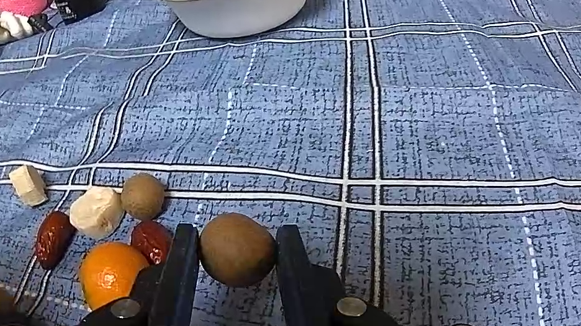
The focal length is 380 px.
1. Compared with the spot now at the image centre, does the orange at (x=108, y=269) slip out of the picture later or earlier when the camera turns left?
later
2. Horizontally in the camera view, the space between the orange at (x=108, y=269) and the round brown fruit at (x=236, y=246) lies on which side of the round brown fruit at (x=236, y=246), left or right?
left
